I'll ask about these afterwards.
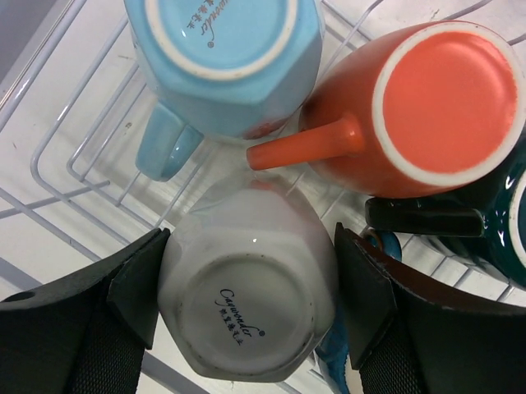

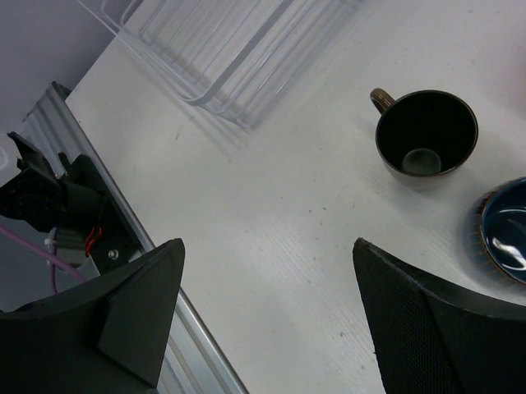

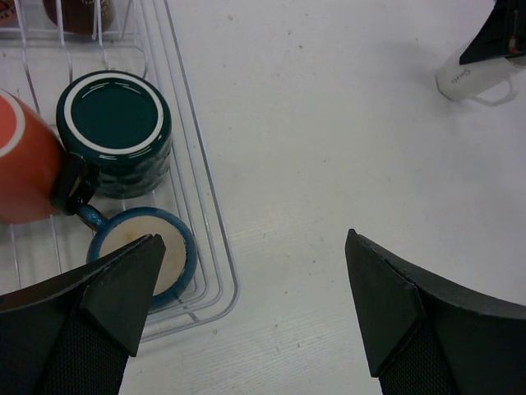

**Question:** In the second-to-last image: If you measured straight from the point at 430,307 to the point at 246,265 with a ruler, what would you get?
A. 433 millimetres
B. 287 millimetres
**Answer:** B

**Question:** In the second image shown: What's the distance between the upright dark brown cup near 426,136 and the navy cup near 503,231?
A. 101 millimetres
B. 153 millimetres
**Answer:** A

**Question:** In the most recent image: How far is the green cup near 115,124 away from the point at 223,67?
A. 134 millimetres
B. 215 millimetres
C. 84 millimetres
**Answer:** B

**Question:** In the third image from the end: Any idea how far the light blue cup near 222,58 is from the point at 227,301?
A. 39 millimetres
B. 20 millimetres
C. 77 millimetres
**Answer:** C

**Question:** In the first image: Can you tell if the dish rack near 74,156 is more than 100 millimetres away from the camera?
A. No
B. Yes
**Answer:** B

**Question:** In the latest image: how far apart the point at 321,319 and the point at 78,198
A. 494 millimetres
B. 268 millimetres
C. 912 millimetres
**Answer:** B

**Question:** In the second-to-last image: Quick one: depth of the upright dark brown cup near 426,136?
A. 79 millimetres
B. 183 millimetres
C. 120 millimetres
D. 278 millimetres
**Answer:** D

